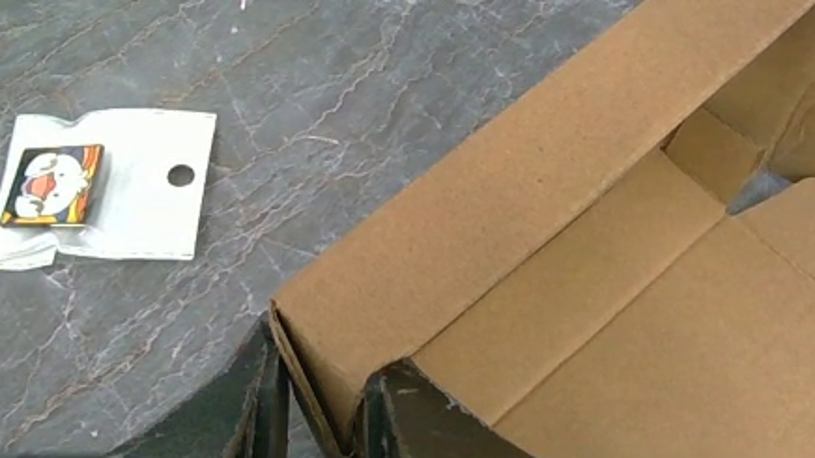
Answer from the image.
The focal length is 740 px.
Relative to the camera, the cardboard near (567, 273) sits at a depth of 197 mm.
To grasp the small white card near (142, 197), the gripper must open about 62 mm.
